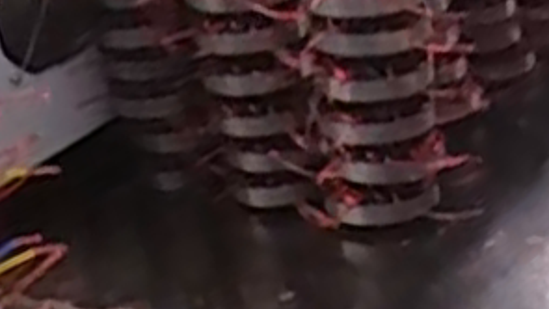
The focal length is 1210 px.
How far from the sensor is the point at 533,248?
2.754ft

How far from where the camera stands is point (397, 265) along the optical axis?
880 mm

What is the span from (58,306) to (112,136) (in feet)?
0.642

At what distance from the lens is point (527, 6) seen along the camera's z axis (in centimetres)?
115.1

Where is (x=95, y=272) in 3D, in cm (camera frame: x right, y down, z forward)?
(-12.7, 8.4, 87.3)

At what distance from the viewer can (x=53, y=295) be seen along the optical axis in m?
0.852

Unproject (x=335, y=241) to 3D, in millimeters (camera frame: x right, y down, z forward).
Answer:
(46, 65, 913)

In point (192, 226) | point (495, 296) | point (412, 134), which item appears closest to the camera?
point (495, 296)

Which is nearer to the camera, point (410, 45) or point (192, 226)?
point (410, 45)

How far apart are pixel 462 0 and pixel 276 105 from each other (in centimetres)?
27.2

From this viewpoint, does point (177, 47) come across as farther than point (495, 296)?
Yes

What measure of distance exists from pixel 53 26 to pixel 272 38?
17.7 cm

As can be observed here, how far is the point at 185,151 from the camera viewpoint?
998 mm

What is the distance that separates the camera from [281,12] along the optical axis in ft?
2.951

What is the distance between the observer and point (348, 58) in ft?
2.831

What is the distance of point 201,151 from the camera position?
98.0cm

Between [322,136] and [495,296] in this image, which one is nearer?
[495,296]

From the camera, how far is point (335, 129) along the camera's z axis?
34.92 inches

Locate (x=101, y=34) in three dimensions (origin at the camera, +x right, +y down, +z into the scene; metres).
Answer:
(-0.135, -0.094, 0.974)

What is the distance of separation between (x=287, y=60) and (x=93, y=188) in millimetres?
187

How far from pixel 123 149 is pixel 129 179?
0.081 ft

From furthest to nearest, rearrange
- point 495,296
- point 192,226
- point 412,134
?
point 192,226, point 412,134, point 495,296

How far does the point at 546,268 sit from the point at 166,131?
13.60 inches
